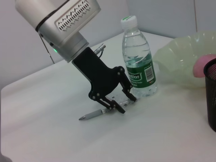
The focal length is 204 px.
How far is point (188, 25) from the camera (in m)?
0.621
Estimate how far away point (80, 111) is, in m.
0.494
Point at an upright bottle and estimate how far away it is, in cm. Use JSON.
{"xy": [138, 60], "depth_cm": 42.0}
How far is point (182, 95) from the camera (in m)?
0.439
